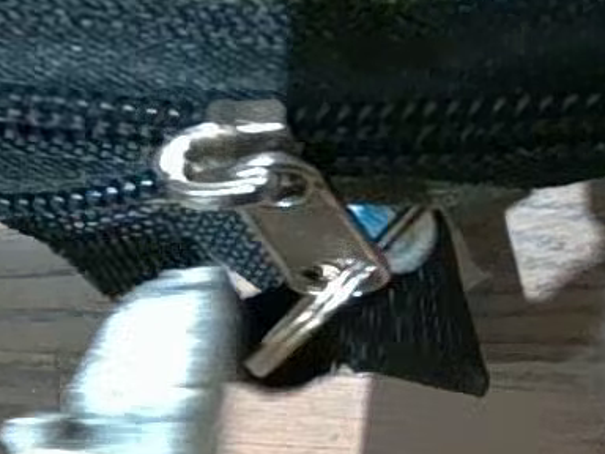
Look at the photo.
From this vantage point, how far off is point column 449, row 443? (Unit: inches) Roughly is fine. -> about 10 inches
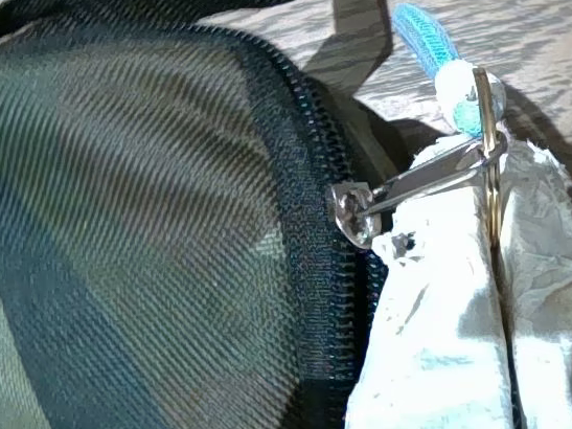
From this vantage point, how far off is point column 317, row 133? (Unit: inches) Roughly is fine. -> about 5 inches
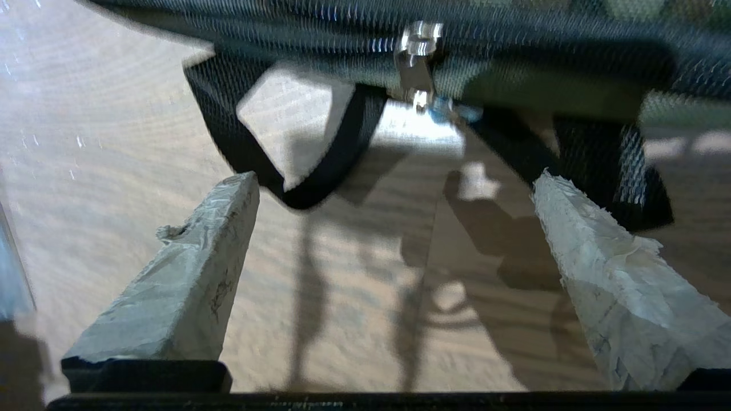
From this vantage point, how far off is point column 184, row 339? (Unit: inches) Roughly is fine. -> about 3 inches
